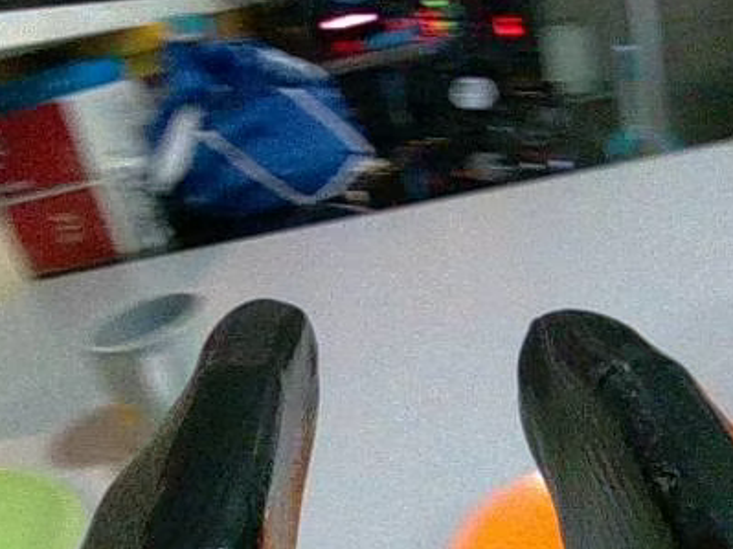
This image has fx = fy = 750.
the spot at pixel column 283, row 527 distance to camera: 3 inches
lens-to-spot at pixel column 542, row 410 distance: 4 inches
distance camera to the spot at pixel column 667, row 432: 3 inches
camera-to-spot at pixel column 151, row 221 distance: 37 inches
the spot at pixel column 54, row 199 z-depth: 36 inches
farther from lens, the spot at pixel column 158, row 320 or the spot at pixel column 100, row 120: the spot at pixel column 100, row 120
